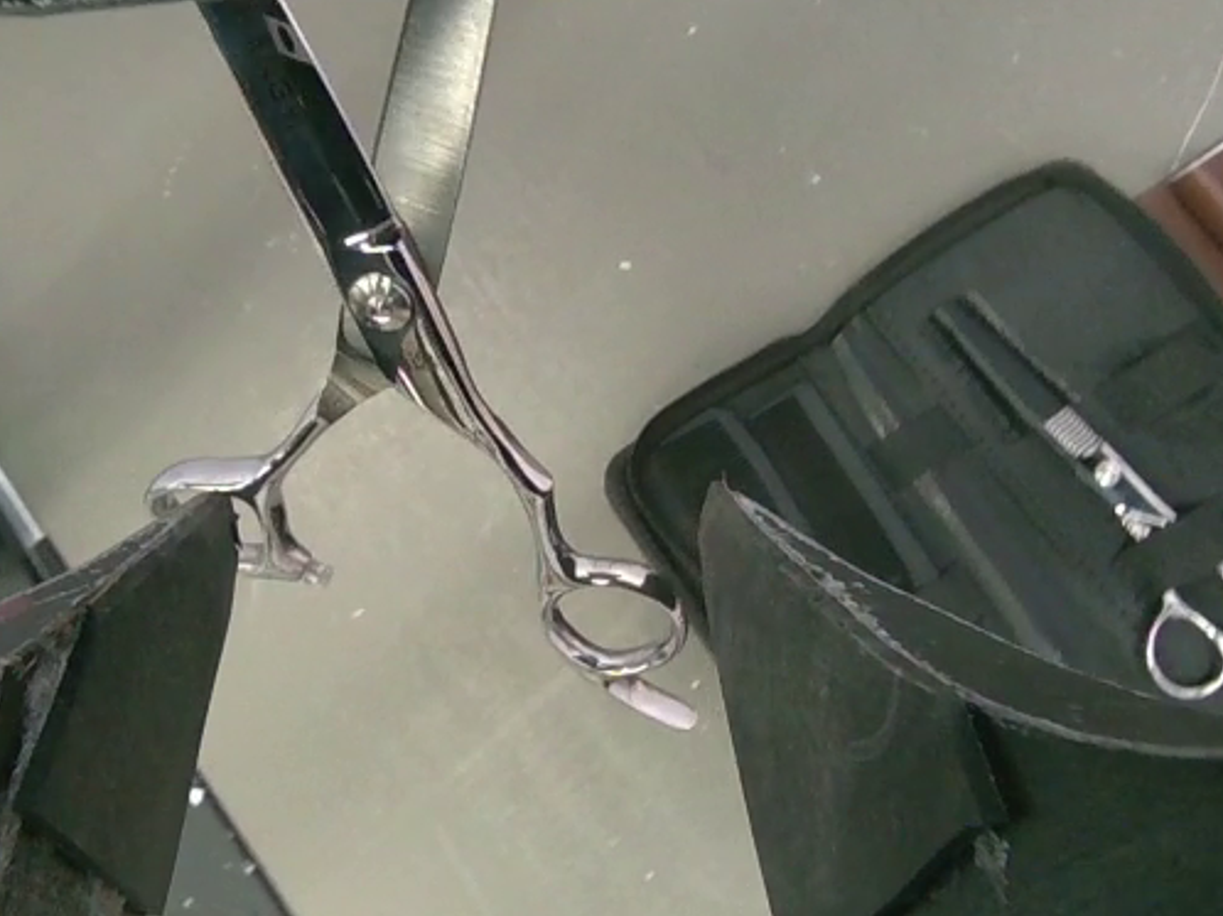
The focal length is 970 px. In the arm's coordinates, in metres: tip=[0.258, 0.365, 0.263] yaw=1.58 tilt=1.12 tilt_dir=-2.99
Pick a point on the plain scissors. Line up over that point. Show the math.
Plain scissors: pixel (408, 352)
Where the gripper would land: (644, 571)
Error right in the image ≈ 0.003 m
Error up in the image ≈ 0.016 m
Image right, in the arm's axes = (cos(yaw), sin(yaw)) = (cos(1.58), sin(1.58)) = (-0.009, 1.000)
Image up, in the arm's axes = (-sin(yaw), cos(yaw)) = (-1.000, -0.009)
Move = error right × image right + error up × image up = 0.003 × (-0.009, 1.000) + 0.016 × (-1.000, -0.009) = (-0.016, 0.003) m
Target = tip + move = (0.258, 0.365) + (-0.016, 0.003) = (0.242, 0.368) m
Length of the move = √((-0.016)² + 0.003²) = 0.016 m
Lined up to begin with (within 0.02 m)? 0.016 < 0.02, so yes
